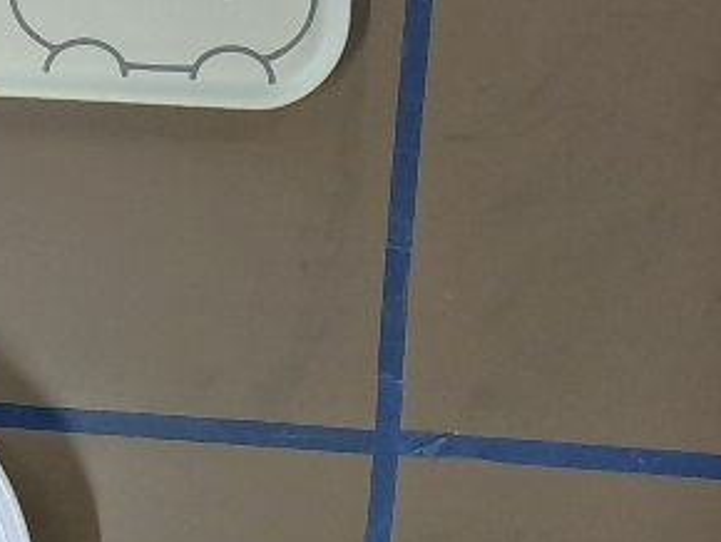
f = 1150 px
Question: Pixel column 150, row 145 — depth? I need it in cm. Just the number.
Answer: 44.3

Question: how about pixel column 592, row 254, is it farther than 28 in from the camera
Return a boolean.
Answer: False

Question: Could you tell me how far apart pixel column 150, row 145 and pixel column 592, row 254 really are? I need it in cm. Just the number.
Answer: 17.5

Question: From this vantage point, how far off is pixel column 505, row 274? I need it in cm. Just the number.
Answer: 44.9

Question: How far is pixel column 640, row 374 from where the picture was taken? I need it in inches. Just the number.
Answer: 17.8

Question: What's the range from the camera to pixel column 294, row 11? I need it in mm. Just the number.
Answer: 439

